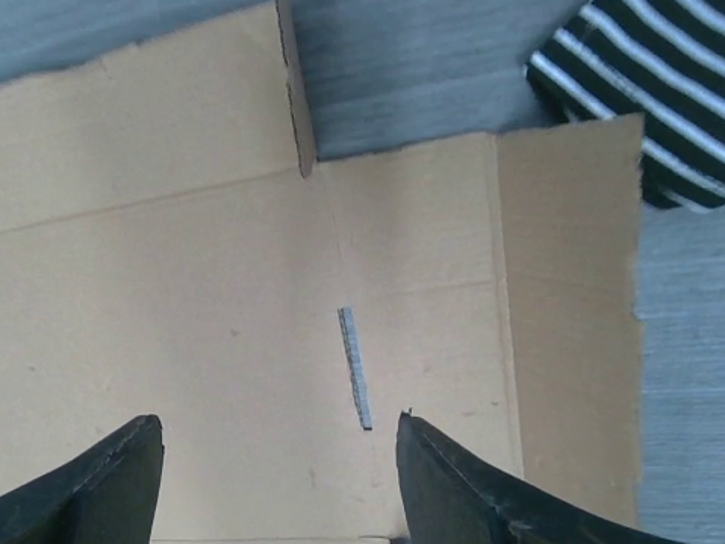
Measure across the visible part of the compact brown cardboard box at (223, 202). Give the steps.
Physical size ≈ 24.7 cm
Edges: (223, 18), (223, 538)
Size in the image = 538 - 18 = 520 px
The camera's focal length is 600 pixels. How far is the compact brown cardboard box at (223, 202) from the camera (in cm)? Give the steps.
Distance = focal length × physical size / size in the image = 600 × 24.7 / 520 = 28.5 cm
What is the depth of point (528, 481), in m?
0.265
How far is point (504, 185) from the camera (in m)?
0.225
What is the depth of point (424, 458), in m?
0.116
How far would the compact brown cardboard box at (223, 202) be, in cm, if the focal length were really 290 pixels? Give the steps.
Distance = focal length × physical size / size in the image = 290 × 24.7 / 520 = 13.8 cm
